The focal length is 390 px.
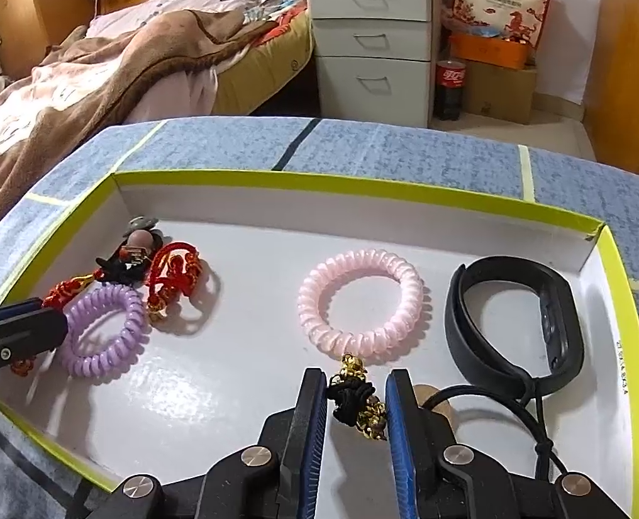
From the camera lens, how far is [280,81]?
106.9 cm

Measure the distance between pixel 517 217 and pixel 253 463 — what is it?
14.4 centimetres

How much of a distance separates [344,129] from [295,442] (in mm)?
235

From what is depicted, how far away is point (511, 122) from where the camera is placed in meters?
1.283

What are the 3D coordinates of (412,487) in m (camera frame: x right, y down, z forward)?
(0.017, 0.044, 0.064)

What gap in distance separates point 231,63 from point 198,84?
16.1 cm

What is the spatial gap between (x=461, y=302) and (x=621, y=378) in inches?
2.71

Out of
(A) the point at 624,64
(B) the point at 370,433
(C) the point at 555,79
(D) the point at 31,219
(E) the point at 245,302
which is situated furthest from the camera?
(C) the point at 555,79

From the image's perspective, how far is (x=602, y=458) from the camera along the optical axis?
0.314 feet

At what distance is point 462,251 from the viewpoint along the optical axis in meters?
0.171

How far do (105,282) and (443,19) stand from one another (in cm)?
138.8

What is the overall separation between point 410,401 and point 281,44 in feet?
3.788

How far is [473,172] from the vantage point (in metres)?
0.215

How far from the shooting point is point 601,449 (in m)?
0.098

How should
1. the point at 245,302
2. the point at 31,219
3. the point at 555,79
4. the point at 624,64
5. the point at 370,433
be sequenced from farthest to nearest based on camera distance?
the point at 555,79 → the point at 624,64 → the point at 31,219 → the point at 245,302 → the point at 370,433

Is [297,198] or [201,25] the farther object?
[201,25]

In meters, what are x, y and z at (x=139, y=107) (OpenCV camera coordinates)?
(-0.329, -0.279, 0.613)

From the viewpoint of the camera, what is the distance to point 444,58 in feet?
3.899

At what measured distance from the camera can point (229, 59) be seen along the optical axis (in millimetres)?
884

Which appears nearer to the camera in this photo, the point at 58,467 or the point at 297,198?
the point at 58,467

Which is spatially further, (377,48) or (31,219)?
(377,48)

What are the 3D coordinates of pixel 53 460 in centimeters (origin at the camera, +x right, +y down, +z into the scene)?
(-11.8, 8.3, 12.2)

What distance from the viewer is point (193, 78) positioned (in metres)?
0.758
